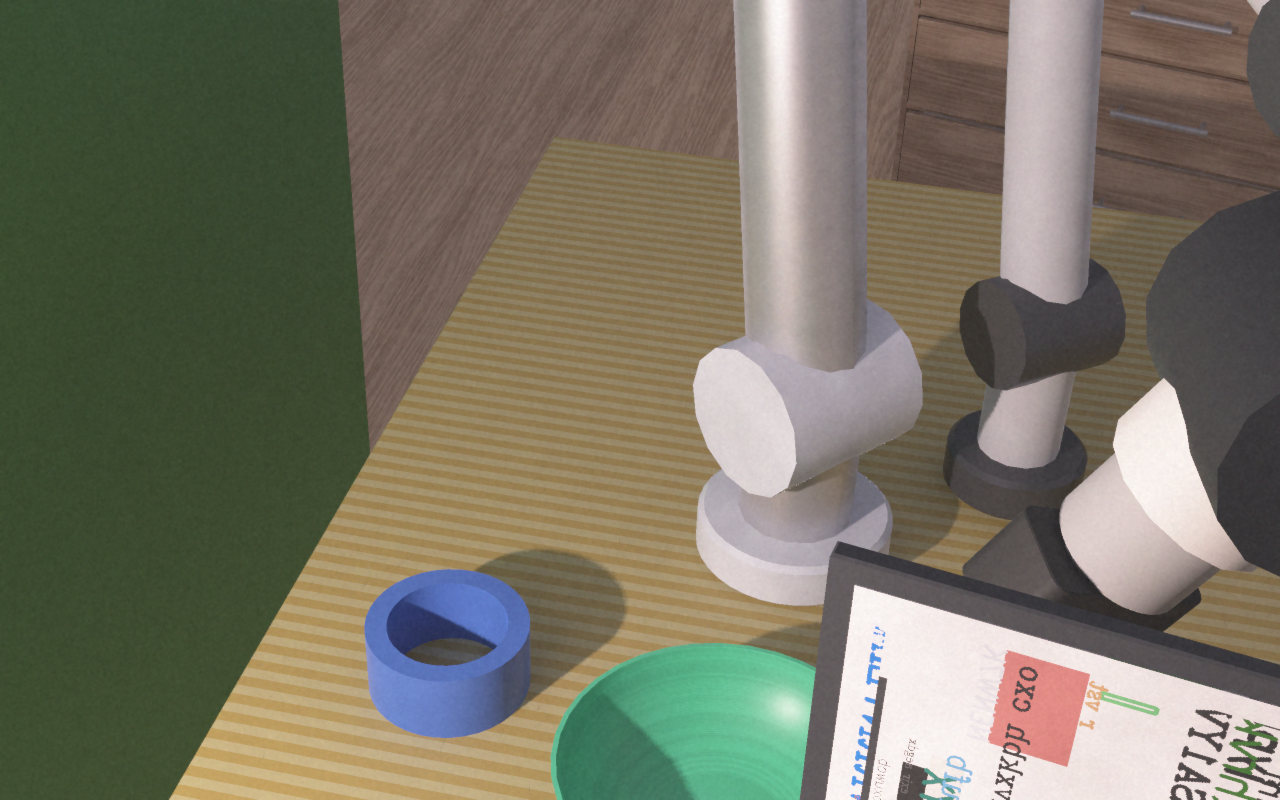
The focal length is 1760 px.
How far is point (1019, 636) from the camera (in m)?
0.53
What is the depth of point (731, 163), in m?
1.72
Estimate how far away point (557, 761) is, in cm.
99.9
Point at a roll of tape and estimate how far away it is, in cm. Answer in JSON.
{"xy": [453, 687], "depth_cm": 106.1}
